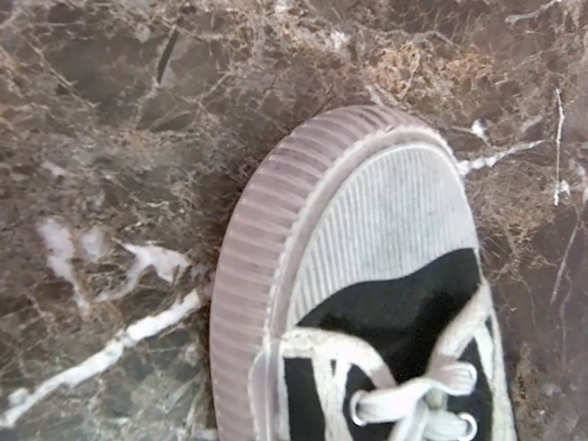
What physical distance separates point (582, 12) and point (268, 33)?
0.195 m

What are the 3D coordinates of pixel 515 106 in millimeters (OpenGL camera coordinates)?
(105, 52, -233)

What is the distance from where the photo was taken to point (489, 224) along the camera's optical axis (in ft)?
0.740

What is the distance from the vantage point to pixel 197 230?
151mm

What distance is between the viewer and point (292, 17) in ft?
0.546

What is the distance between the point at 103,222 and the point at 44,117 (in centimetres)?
3.2

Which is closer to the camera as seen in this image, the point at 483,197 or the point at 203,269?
the point at 203,269

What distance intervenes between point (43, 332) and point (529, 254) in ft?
0.708

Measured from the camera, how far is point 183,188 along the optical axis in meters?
0.148

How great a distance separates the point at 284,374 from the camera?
0.128 m

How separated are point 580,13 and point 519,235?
12.1 centimetres

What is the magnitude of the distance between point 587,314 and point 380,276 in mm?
188

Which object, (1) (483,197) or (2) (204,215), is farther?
(1) (483,197)

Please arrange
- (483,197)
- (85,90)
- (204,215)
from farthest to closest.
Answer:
1. (483,197)
2. (204,215)
3. (85,90)

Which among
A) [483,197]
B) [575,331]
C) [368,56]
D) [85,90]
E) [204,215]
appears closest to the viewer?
[85,90]

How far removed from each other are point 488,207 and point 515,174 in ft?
0.080

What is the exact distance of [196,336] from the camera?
15.2 centimetres

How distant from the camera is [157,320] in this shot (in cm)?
14.5

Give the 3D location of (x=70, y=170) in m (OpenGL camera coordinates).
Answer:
(-0.064, 0.013, -0.130)

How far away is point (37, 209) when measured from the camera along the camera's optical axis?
0.126 meters

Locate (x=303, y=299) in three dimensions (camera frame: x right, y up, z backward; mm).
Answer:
(2, -19, -128)

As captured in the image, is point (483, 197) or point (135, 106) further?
point (483, 197)

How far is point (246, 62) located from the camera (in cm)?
15.8
